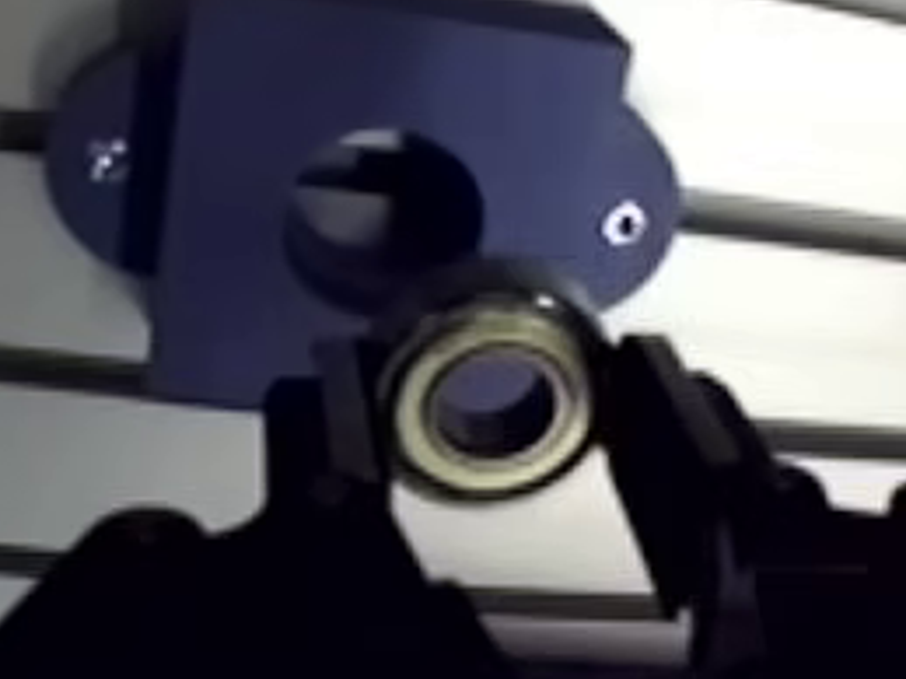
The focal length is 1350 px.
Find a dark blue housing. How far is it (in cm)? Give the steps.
Location: (257, 113)
Edges: (75, 226), (624, 70)
Apparent size = sqrt((624 - 75)**2 + (226 - 70)**2) = 571 px
Actual size ~ 10.1 cm
Distance = focal length * actual size / apparent size = 1350 * 10.1 / 571 = 23.9 cm
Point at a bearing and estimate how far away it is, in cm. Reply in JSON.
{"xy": [491, 393], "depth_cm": 18.2}
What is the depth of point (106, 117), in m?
0.236
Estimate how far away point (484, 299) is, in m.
0.173
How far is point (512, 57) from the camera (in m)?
0.219
